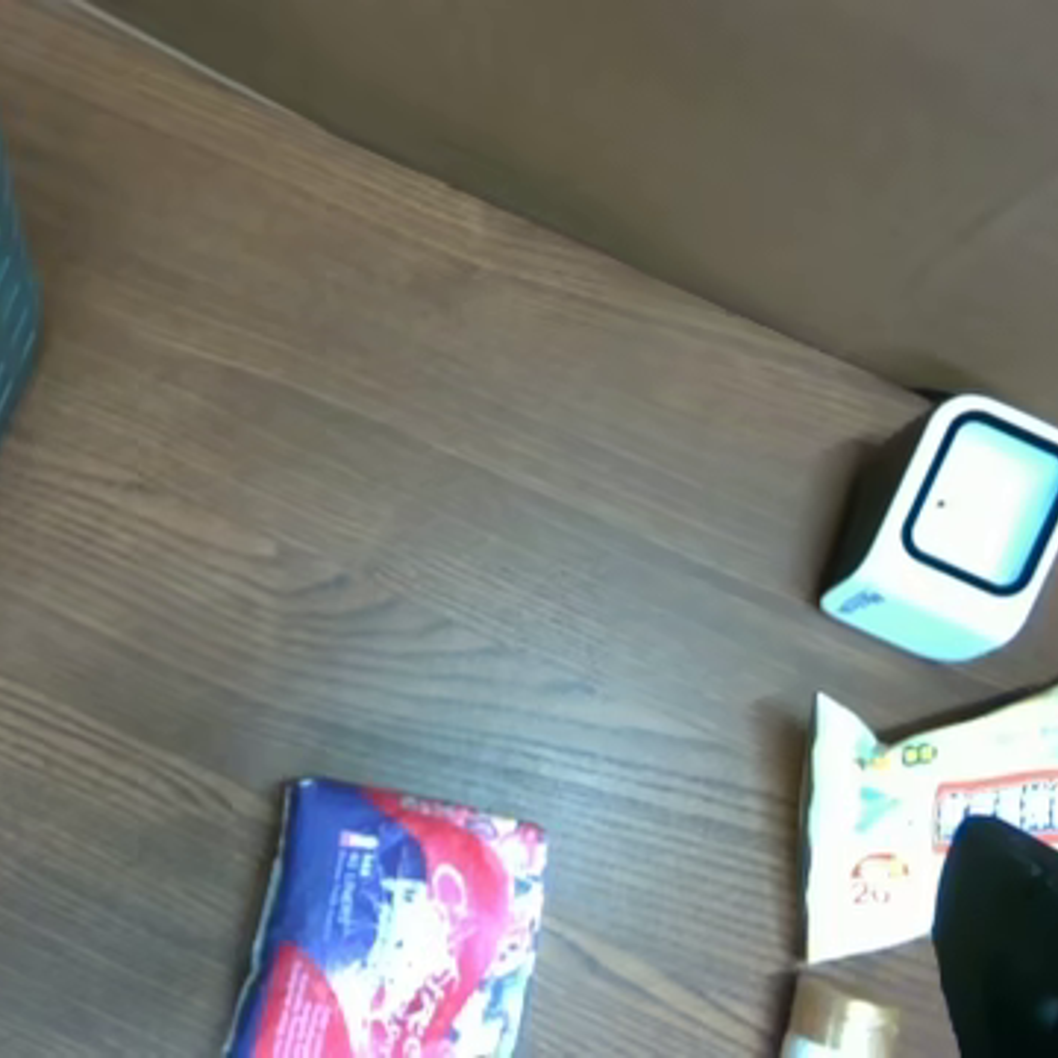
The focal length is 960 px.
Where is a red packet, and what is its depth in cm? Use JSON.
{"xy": [398, 918], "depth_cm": 42.0}
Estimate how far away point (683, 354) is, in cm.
58.7
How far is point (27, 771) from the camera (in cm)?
47.7
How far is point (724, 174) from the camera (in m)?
0.51
